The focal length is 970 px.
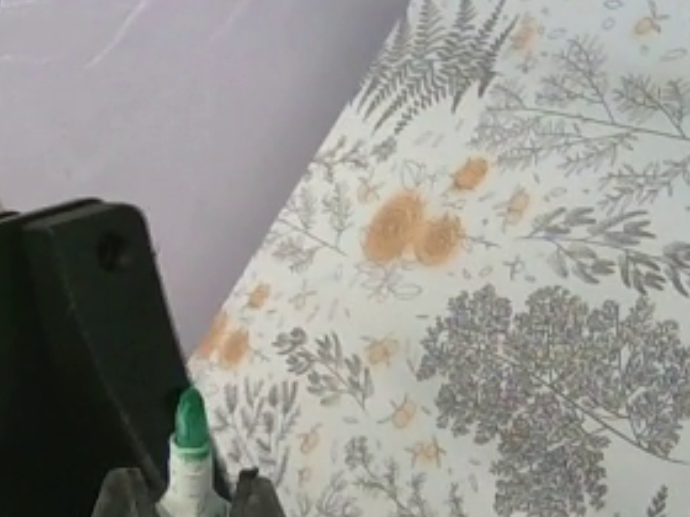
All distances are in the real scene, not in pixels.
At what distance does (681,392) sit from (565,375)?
0.055 meters

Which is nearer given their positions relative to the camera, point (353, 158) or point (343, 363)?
point (343, 363)

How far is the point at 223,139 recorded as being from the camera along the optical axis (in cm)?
66.5

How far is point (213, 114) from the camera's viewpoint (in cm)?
65.6

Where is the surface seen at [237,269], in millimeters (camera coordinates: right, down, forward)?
(-78, 8, 701)

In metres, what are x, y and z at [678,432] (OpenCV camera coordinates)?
(0.125, 0.066, 0.378)

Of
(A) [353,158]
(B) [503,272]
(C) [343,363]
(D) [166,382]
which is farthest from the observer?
(A) [353,158]

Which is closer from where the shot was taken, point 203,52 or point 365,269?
point 365,269

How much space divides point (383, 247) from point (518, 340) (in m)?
0.128

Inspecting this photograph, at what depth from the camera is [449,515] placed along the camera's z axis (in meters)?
0.439

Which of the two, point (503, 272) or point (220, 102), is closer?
point (503, 272)

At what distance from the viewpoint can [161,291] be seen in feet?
0.612

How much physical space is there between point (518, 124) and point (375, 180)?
0.102 meters

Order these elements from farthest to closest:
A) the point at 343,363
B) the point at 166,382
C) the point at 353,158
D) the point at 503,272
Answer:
1. the point at 353,158
2. the point at 343,363
3. the point at 503,272
4. the point at 166,382

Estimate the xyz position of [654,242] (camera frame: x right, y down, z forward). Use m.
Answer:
(0.127, -0.005, 0.428)

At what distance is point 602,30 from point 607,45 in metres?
0.011

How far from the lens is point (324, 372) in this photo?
1.807 feet

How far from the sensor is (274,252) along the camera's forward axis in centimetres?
64.7

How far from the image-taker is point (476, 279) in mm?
495

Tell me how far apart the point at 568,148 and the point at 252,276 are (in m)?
0.243

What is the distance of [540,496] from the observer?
40.8 cm

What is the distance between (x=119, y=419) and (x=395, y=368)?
0.347 metres

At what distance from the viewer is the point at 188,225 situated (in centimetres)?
67.4
